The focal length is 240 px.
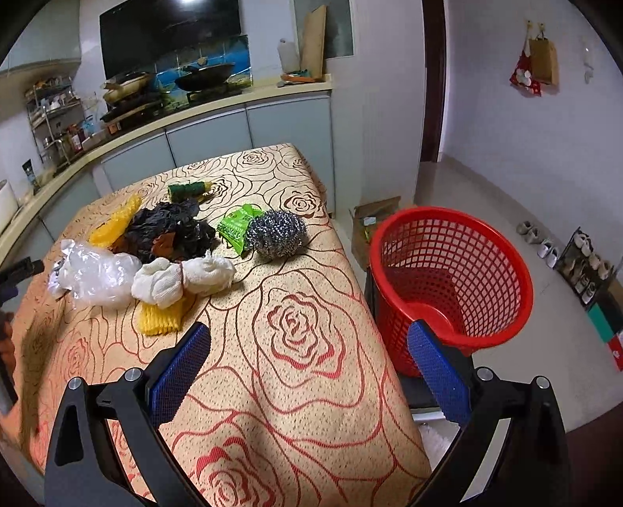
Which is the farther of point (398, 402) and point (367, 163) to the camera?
point (367, 163)

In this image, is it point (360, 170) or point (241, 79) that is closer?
point (360, 170)

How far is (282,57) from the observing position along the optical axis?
112.3cm

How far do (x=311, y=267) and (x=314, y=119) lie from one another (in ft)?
3.221

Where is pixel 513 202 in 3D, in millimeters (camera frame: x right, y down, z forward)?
(1594, -408, 1389)

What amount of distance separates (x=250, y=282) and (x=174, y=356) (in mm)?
152

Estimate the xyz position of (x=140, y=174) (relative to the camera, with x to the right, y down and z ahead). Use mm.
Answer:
(-780, -367, 864)

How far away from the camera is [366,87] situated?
0.706 metres

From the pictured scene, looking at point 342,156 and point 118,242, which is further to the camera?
point 342,156

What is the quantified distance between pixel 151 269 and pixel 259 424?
0.148 meters

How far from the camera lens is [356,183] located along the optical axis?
3.354 ft

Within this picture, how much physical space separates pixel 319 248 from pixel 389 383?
0.494 feet

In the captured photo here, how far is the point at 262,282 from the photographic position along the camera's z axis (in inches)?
8.91

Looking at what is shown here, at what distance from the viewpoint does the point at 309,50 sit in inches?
33.92

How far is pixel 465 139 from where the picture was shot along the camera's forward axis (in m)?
1.681

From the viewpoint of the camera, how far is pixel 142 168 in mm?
854

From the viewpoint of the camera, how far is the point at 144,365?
6.33 inches
